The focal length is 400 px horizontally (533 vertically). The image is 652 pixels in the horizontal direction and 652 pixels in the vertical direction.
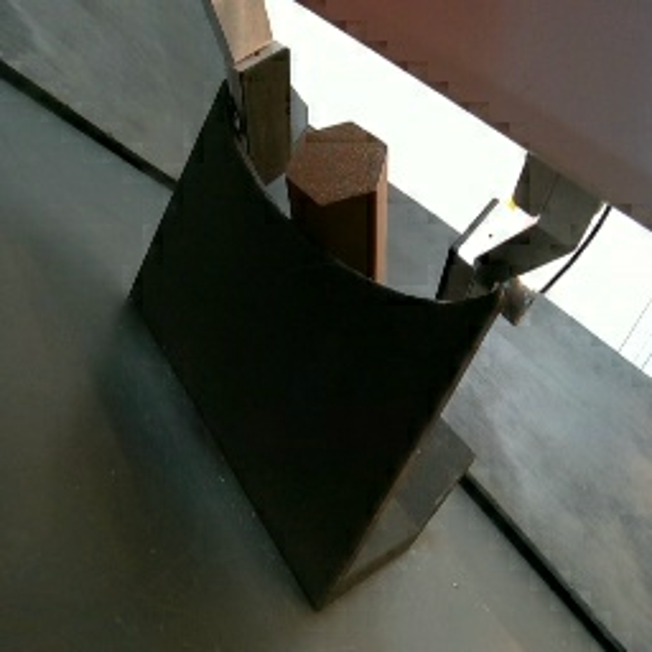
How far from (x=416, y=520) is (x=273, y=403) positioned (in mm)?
85

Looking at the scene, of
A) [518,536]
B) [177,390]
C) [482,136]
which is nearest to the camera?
[177,390]

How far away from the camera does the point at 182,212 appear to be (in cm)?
15.3

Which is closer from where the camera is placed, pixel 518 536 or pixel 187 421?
pixel 187 421

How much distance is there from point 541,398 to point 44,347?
1.155 ft

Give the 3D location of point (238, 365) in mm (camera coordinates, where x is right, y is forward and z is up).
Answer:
(-26, 128, -9)

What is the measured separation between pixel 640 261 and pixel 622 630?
34.4 cm

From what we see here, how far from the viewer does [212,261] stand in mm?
140

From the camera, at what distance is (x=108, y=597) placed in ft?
0.230

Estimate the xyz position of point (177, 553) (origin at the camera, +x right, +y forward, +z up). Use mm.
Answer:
(-31, 87, -37)

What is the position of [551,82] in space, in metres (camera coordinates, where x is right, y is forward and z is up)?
(0.038, 0.064, 0.030)

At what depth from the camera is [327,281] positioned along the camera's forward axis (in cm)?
11.4

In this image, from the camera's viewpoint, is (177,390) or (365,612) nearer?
(365,612)

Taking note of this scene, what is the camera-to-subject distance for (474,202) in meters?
0.562

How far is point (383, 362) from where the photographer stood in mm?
103

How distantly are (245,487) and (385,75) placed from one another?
27.13 inches

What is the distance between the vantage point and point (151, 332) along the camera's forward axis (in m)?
0.153

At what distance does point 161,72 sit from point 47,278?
305 mm

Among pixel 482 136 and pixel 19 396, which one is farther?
pixel 482 136

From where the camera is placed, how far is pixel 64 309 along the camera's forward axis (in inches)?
4.93

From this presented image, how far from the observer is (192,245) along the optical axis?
14.7cm

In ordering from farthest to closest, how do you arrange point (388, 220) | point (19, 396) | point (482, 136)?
1. point (482, 136)
2. point (388, 220)
3. point (19, 396)

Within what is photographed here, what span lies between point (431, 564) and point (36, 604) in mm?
146
